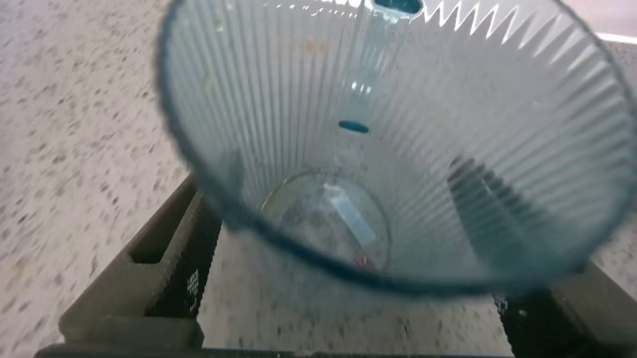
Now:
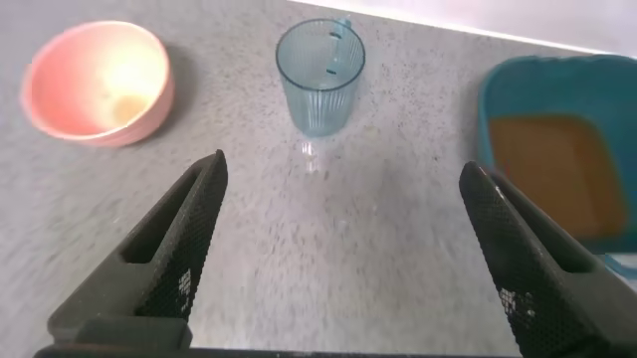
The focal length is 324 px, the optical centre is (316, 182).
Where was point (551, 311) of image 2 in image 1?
on the gripper
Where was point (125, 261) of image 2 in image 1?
on the gripper
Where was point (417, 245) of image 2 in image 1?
out of view
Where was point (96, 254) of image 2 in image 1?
out of view
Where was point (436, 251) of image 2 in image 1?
out of view
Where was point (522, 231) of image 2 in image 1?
on the gripper
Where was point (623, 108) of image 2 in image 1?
out of view
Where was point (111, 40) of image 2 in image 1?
out of view
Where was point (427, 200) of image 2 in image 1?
out of view
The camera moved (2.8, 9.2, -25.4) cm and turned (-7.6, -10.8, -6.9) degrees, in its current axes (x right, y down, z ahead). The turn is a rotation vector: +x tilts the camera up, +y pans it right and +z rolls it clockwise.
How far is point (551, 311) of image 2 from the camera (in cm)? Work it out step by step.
Same point in image 1: it moves with the camera, so can't triangulate
Depth ~ 7.4 cm
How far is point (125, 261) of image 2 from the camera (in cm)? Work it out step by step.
Same point in image 1: it moves with the camera, so can't triangulate
Depth ~ 7.7 cm
